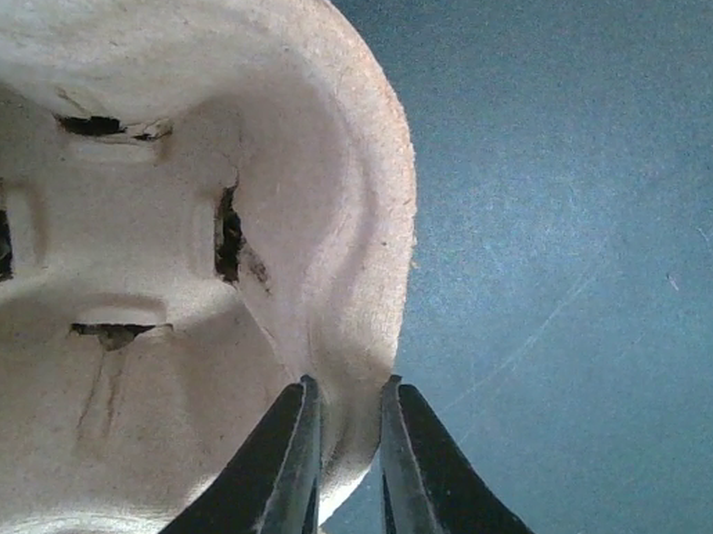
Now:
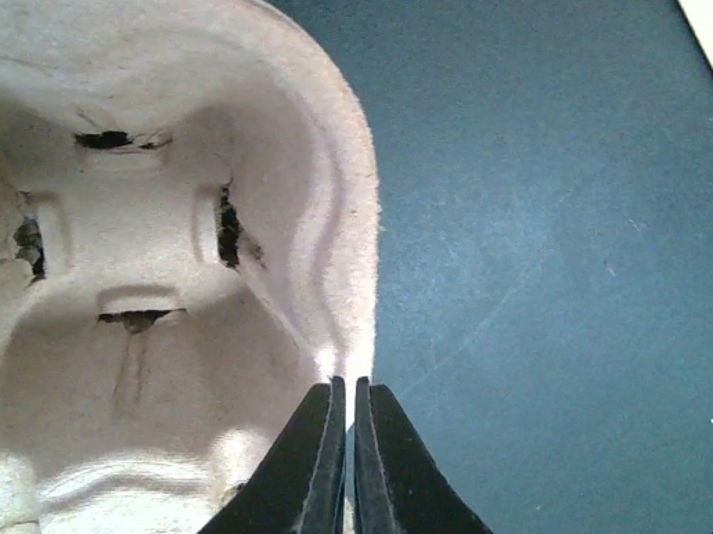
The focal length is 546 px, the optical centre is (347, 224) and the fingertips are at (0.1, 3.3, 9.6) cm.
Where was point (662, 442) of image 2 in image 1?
out of view
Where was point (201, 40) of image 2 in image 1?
[217, 18]
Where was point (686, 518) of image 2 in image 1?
out of view
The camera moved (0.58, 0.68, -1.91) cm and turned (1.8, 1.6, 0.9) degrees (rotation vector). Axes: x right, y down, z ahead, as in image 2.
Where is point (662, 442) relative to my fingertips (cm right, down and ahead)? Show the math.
In image 1: out of view, so can't triangulate
Depth by eye ≈ 23.1 cm
Right of the camera ≈ 13.5 cm
Down from the camera ≈ 9.4 cm
Offset = (right, down, depth) - fingertips = (13.5, 9.4, 23.1) - (0.1, 3.3, 9.6) = (13.4, 6.1, 13.5) cm
Between the fingers? no
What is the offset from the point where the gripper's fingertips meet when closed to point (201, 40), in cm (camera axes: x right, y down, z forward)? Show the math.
In image 1: (217, 18)
Lens distortion: small
With the camera's turn undone = (217, 18) rotated by (-1.8, -1.6, -0.9) degrees = (199, 38)
Shift in x = 199 - 201 = -2 px, too small to triangulate
Depth by eye ≈ 8.5 cm
Right of the camera = (x - centre x) * depth / focal length = (201 - 347) * 8.5 / 546 = -2.3 cm
Down from the camera = (y - centre y) * depth / focal length = (40 - 224) * 8.5 / 546 = -2.9 cm
Offset = (right, down, depth) - fingertips = (-2.3, -2.9, 8.5) - (0.1, 3.3, 9.6) = (-2.4, -6.2, -1.1) cm
Between the fingers? no
